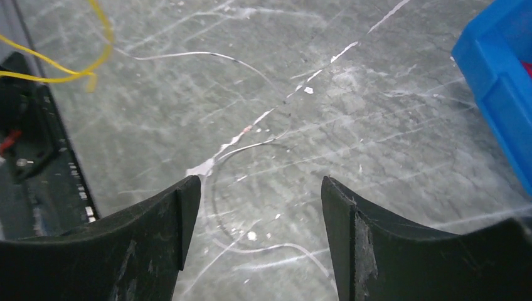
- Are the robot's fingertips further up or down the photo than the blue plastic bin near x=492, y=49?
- In the photo, the robot's fingertips appear further down.
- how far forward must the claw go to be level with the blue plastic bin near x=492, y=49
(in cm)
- Around 7.2 cm forward.
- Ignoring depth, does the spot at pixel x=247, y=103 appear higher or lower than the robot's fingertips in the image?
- The spot at pixel x=247, y=103 is higher in the image.
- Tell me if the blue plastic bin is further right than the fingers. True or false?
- true
